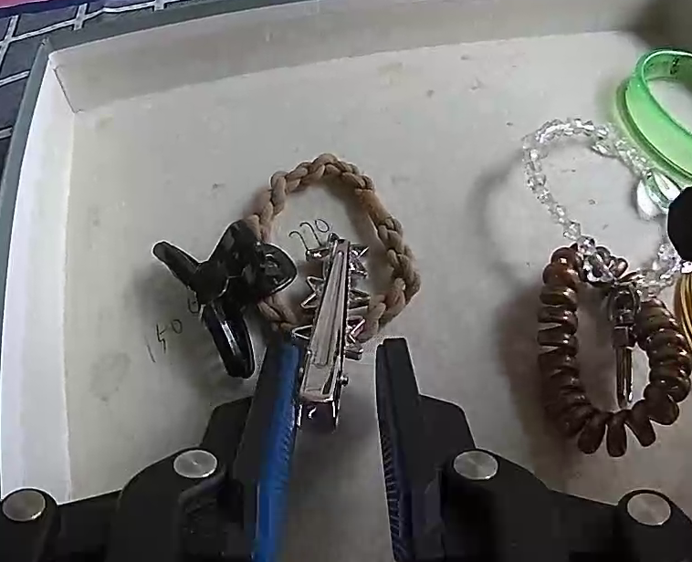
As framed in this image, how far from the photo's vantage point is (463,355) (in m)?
0.144

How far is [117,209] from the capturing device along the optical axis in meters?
0.170

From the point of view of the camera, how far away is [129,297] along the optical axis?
0.153 metres

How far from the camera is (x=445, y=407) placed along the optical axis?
0.100m

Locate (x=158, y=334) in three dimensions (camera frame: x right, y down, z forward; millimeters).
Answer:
(-50, 15, 147)

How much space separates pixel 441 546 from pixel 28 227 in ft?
0.437

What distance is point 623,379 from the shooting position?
0.128 metres

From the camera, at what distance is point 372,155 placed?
18.1 centimetres

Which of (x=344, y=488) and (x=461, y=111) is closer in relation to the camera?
(x=344, y=488)

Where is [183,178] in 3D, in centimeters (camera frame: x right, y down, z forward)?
(-5.3, -3.3, 17.6)

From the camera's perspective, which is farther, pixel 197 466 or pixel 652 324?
pixel 652 324

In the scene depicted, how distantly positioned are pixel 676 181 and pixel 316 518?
0.164 m

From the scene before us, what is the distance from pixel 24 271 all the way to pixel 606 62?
23.6 centimetres

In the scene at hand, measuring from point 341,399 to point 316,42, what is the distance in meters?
0.135

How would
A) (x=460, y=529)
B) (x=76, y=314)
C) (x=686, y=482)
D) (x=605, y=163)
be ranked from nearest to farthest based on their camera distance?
(x=460, y=529), (x=686, y=482), (x=76, y=314), (x=605, y=163)

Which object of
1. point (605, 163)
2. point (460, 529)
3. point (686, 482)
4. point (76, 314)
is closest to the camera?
point (460, 529)

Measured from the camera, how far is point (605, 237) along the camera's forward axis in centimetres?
16.4

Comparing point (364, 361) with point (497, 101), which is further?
point (497, 101)

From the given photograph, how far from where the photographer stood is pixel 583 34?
0.738 ft

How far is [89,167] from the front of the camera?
180 millimetres

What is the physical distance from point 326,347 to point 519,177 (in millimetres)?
91

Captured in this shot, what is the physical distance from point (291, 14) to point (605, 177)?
12.7cm

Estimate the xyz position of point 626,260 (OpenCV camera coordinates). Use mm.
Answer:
(87, -4, 159)
